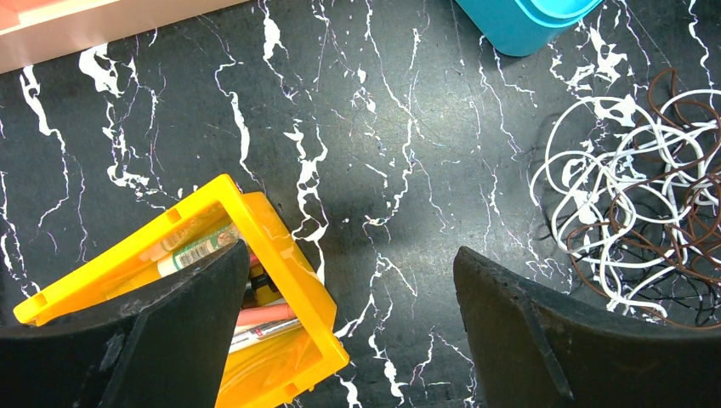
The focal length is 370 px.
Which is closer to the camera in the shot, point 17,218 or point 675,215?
point 675,215

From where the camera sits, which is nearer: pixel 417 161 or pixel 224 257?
pixel 224 257

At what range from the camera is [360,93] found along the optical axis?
25.6 cm

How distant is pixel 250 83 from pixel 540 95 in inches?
7.94

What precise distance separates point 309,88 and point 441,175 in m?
0.110

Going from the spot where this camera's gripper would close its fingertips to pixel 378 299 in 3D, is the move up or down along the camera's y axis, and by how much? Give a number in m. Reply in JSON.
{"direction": "down", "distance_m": 0.049}

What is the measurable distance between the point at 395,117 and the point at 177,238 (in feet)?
0.531

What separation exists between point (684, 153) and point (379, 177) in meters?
0.212

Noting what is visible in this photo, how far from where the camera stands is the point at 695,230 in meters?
0.255

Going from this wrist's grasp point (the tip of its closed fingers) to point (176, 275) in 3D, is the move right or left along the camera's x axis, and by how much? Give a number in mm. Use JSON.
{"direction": "left", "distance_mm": 50}

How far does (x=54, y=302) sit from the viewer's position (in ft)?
0.638

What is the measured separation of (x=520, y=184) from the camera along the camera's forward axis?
0.258 meters

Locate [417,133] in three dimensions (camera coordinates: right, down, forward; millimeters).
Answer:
(45, -51, 257)

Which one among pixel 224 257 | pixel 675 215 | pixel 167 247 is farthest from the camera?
pixel 675 215

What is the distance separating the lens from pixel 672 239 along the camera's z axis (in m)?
0.252

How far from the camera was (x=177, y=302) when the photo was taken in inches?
3.58

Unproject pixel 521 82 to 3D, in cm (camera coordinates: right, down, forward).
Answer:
(11.6, -8.6, 25.2)

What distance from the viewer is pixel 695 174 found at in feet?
0.830

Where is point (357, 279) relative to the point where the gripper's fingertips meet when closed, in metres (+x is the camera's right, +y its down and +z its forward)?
(0.005, 0.034, 0.118)

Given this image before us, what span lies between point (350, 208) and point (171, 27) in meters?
0.179

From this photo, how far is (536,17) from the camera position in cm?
19.9

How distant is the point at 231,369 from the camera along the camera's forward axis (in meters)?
0.251

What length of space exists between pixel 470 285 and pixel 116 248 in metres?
0.177

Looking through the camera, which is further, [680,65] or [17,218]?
[17,218]

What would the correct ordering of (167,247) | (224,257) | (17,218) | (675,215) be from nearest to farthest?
(224,257) → (167,247) → (675,215) → (17,218)

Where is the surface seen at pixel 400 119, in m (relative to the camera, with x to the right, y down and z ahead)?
(0.032, -0.061, 0.256)

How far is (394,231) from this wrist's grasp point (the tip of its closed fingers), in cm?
11.9
